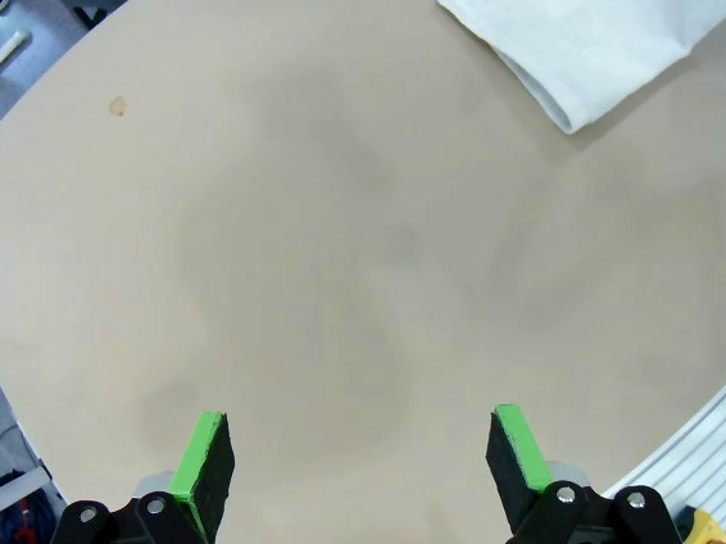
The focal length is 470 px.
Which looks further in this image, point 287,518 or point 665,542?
point 287,518

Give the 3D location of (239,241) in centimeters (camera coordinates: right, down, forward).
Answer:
(-9.0, -2.2, 33.3)

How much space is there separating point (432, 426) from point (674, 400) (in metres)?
0.207

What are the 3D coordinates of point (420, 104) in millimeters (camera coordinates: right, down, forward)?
(42, -124, 329)

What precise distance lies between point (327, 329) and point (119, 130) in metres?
0.238

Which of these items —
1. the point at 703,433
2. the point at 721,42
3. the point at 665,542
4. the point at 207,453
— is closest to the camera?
the point at 665,542

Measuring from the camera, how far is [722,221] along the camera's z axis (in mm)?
316

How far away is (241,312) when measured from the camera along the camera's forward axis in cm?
33.1

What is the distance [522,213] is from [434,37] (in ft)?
0.501

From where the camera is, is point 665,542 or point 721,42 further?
point 721,42

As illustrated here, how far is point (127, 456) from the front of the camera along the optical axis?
0.332m

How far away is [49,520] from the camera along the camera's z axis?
1.191 m

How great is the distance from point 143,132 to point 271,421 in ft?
0.821

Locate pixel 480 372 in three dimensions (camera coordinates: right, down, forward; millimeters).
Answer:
(85, 72, 323)

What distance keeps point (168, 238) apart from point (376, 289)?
0.163 m

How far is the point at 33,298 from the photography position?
340 mm

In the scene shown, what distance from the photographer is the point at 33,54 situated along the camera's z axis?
1.251 metres

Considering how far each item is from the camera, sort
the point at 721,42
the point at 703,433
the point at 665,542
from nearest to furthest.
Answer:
the point at 665,542
the point at 721,42
the point at 703,433

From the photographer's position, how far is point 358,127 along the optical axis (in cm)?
33.1

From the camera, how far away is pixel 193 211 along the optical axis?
13.18 inches

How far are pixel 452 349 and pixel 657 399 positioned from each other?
18.2 cm

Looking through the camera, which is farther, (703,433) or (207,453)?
(703,433)

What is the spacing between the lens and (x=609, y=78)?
0.323 metres
